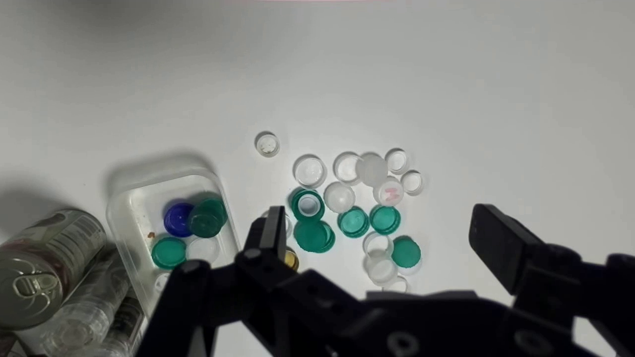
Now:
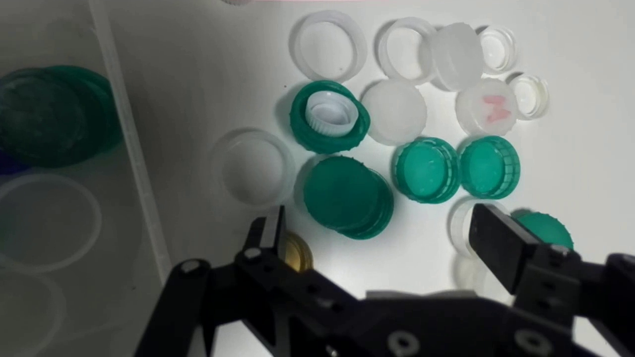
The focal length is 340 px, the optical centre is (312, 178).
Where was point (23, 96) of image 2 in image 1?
[199, 218]
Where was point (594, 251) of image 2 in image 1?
[440, 253]
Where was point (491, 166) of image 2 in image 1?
[388, 218]
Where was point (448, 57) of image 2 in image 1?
[368, 172]
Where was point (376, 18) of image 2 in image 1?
[335, 152]
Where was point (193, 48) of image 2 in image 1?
[251, 177]
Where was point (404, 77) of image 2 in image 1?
[346, 180]
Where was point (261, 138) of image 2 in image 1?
hidden
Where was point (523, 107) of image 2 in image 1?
[411, 187]
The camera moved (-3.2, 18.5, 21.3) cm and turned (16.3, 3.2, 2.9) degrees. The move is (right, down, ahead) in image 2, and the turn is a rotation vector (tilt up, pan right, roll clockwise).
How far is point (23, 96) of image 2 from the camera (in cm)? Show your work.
In image 1: (199, 218)
Lens distortion: small
With the camera's turn undone = (199, 218) rotated by (-16.3, -3.2, -2.9) degrees = (172, 332)
Parallax in y = 332 - 96 = 236 px
Pixels from centre = 332 - 178 = 154 px
Depth = (focal length * move down - pixels from centre * move ahead) / parallax = (340 * 18.5 - 154 * 21.3) / 236 = (6290 - 3280.2) / 236 = 3009.8 / 236 = 12.8 cm
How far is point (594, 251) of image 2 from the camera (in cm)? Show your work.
In image 1: (440, 253)
Lens distortion: small
With the camera's turn undone = (440, 253) rotated by (-16.3, -3.2, -2.9) degrees = (438, 354)
Parallax in x = 438 - 594 = -156 px
Pixels from centre = 438 - 312 = 126 px
Depth = (focal length * move right - pixels from centre * move ahead) / parallax = (340 * (-3.2) - 126 * 21.3) / (-156) = (-1088 - 2683.8) / (-156) = -3771.8 / (-156) = 24.2 cm
